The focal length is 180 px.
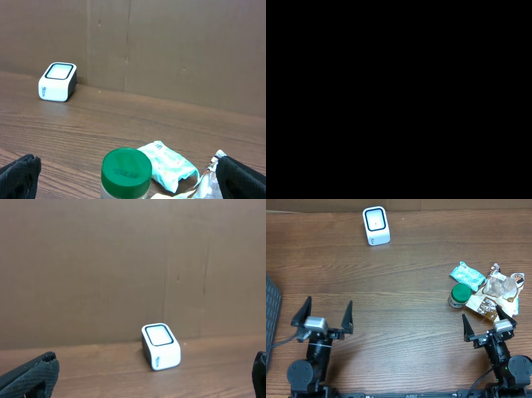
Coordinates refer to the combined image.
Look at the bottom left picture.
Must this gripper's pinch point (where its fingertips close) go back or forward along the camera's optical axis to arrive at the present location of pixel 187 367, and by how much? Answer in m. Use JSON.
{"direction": "forward", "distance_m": 0.408}

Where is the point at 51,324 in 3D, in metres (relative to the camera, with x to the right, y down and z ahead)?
(-0.274, 0.088, 0.632)

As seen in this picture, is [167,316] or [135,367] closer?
[135,367]

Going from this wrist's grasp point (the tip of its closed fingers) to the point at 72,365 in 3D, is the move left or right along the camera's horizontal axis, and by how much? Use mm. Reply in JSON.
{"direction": "left", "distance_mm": 181}

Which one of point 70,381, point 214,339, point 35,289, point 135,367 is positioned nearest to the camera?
point 70,381

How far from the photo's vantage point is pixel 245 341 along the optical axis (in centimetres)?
62.4

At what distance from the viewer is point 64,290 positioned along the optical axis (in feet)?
1.975

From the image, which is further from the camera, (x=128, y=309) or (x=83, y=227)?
(x=128, y=309)

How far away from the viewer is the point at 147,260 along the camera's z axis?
58.5 cm

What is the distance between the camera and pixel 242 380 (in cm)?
44.0

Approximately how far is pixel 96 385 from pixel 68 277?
33.6cm

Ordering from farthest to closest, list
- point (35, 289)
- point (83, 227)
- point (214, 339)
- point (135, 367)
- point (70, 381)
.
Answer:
1. point (214, 339)
2. point (35, 289)
3. point (83, 227)
4. point (135, 367)
5. point (70, 381)

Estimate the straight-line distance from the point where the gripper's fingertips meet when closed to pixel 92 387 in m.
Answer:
0.408

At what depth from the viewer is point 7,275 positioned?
58.1cm

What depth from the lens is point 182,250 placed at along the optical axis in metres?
0.582

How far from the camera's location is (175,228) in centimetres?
56.0

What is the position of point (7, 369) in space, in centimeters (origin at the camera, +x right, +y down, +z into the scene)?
(-35.2, 20.0, 52.7)

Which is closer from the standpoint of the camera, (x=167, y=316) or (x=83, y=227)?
(x=83, y=227)

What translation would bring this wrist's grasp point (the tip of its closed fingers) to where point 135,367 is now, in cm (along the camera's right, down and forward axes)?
(0.0, 16.3, 41.9)

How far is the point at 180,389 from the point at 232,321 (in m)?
0.384

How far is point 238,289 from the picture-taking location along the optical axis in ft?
2.072

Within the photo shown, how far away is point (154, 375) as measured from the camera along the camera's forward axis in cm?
47.9

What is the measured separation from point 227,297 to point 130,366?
0.423 metres

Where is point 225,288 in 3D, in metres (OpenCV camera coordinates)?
(0.337, -0.037, 0.627)

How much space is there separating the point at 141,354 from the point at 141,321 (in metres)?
0.119

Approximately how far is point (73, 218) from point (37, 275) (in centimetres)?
20.9

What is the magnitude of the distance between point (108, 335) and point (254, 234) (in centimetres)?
61.6
